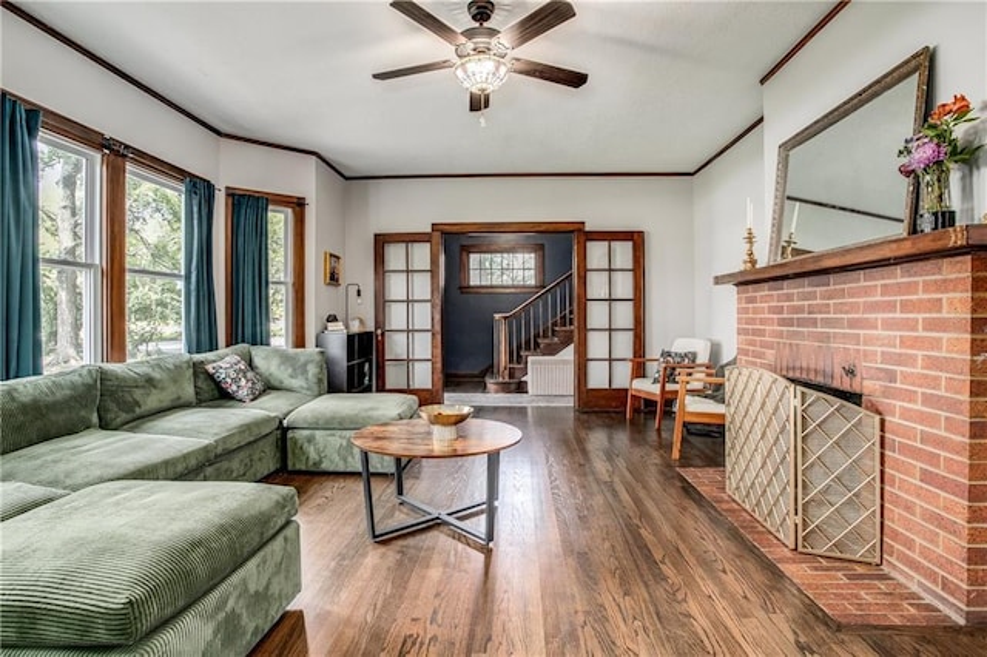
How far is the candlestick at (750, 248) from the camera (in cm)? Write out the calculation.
Opposite edges: (749, 226), (749, 269)
Actual size ≈ 26.9 cm
Size in the image = 269 - 226 = 43 px
Focal length ≈ 490 px
Distance = focal length · actual size / size in the image = 490 · 26.9 / 43 = 306.5 cm
